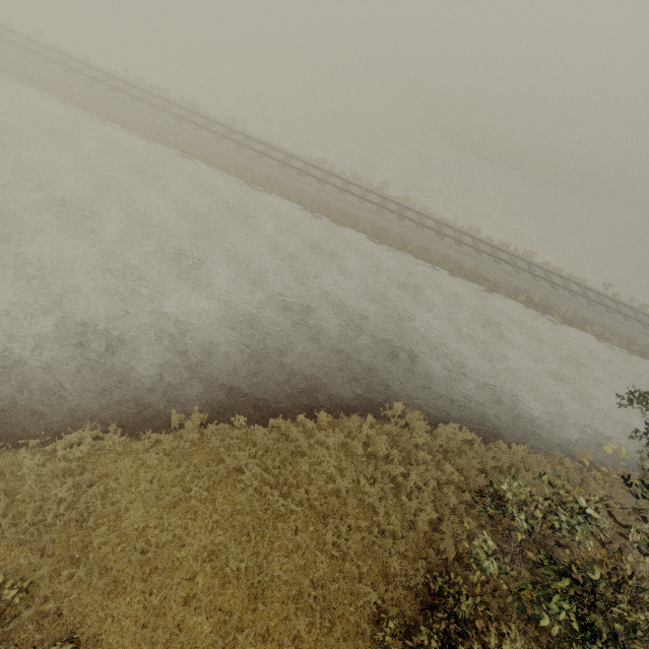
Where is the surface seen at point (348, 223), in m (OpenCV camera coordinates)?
(1.50, -6.20, 20.02)

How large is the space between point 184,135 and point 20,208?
10.3 metres

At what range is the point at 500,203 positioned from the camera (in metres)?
33.4

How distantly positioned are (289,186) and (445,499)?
18043mm

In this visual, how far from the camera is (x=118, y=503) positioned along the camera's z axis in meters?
7.74

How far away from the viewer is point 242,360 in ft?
37.7

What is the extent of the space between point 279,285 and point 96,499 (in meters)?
9.76

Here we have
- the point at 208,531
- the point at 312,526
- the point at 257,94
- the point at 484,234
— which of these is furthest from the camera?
the point at 257,94

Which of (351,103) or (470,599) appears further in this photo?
(351,103)

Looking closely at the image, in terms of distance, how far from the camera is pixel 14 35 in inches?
837

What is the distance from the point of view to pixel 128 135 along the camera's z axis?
1936 centimetres

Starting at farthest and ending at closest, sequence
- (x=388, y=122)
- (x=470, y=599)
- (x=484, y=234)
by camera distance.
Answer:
(x=388, y=122), (x=484, y=234), (x=470, y=599)

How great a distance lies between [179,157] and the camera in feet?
63.9

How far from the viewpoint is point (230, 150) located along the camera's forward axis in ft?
66.8

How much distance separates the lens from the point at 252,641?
22.7 ft

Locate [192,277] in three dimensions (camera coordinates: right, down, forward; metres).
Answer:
(-5.46, -1.93, 13.45)

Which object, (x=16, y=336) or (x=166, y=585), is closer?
(x=166, y=585)

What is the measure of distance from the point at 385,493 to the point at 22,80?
95.8ft

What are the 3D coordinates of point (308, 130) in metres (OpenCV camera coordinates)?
(-1.48, -17.70, 29.63)

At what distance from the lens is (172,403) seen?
9714mm

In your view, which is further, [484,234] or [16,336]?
[484,234]
